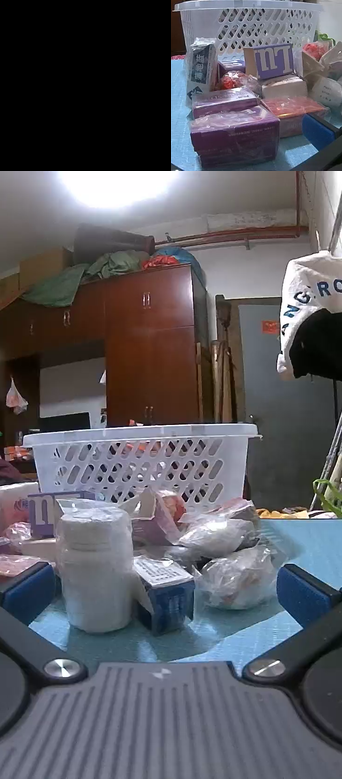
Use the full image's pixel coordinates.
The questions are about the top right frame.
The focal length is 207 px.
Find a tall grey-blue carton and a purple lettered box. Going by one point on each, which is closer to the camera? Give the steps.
Tall grey-blue carton: pixel (202, 70), depth ≈ 21.7 cm
Purple lettered box: pixel (272, 61), depth ≈ 24.4 cm
Depths: 21.7 < 24.4
Closer to the camera: tall grey-blue carton
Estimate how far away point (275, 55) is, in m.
0.245
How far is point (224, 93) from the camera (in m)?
0.201
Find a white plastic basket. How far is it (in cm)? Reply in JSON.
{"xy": [249, 23], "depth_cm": 33.5}
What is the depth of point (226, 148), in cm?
14.2
